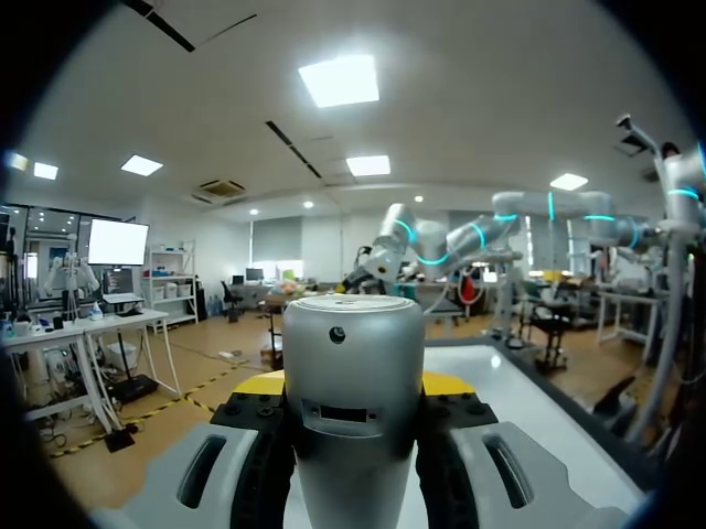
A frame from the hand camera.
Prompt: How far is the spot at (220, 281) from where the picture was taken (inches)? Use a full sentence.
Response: In this image, the depth of the spot at (220, 281) is roughly 198.4 in.

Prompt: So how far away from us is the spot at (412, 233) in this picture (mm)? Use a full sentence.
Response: The spot at (412, 233) is at a depth of 679 mm.

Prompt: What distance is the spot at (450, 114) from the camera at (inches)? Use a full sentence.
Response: The estimated depth of the spot at (450, 114) from the camera is 73.9 in.

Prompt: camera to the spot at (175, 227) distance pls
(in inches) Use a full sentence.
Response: The depth of the spot at (175, 227) is 146.2 in.

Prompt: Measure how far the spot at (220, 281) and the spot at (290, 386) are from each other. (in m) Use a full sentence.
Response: Going straight from the spot at (220, 281) to the spot at (290, 386) covers 6.010 m.

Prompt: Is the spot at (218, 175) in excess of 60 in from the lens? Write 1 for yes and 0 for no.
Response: 1

